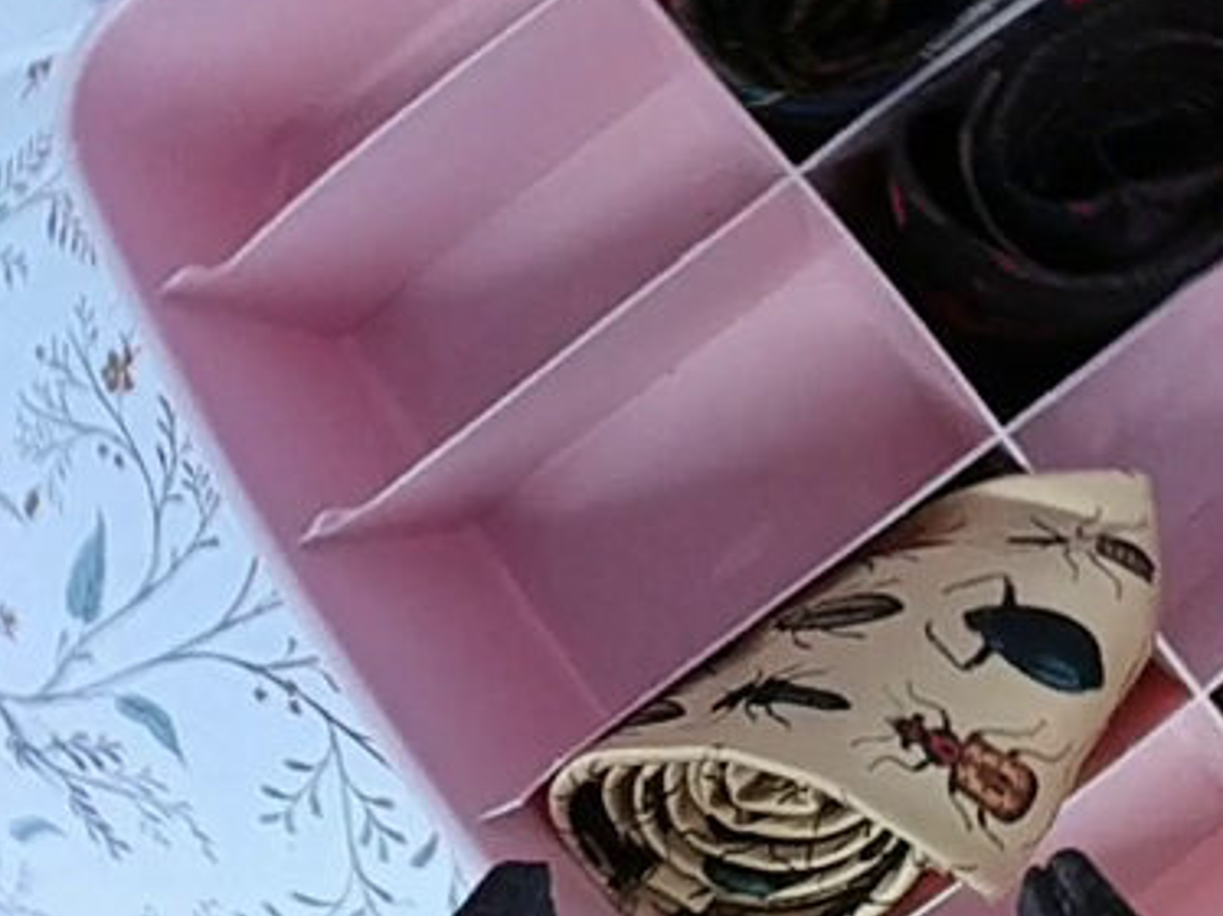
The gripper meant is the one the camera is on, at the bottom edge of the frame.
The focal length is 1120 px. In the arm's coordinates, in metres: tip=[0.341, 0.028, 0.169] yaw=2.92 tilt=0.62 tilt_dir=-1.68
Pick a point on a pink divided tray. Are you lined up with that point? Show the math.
Pink divided tray: at (554, 374)
Spot straight below the gripper: (821, 777)
Offset right in the image: about -0.051 m
Offset up in the image: about 0.065 m
Image right, in the arm's axes = (cos(yaw), sin(yaw)) = (cos(2.92), sin(2.92)) = (-0.976, 0.220)
Image up, in the arm's axes = (-sin(yaw), cos(yaw)) = (-0.220, -0.976)
Move = offset right * image right + offset up * image up = -0.051 * (-0.976, 0.220) + 0.065 * (-0.220, -0.976) = (0.035, -0.075) m
Target = tip + move = (0.341, 0.028) + (0.035, -0.075) = (0.376, -0.047) m
Length of the move = sqrt(0.035^2 + (-0.075)^2) = 0.083 m
Lined up (within 0.02 m)? 0.083 >= 0.02, so no
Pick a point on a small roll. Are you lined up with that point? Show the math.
Small roll: at (894, 734)
Spot straight below the gripper: (821, 777)
Offset right in the image: about 0.010 m
Offset up in the image: about 0.004 m
Image right, in the arm's axes = (cos(yaw), sin(yaw)) = (cos(2.92), sin(2.92)) = (-0.976, 0.220)
Image up, in the arm's axes = (-sin(yaw), cos(yaw)) = (-0.220, -0.976)
Move = offset right * image right + offset up * image up = 0.010 * (-0.976, 0.220) + 0.004 * (-0.220, -0.976) = (-0.011, -0.002) m
Target = tip + move = (0.341, 0.028) + (-0.011, -0.002) = (0.330, 0.026) m
Length of the move = sqrt((-0.011)^2 + (-0.002)^2) = 0.011 m
Lined up (within 0.02 m)? 0.011 < 0.02, so yes
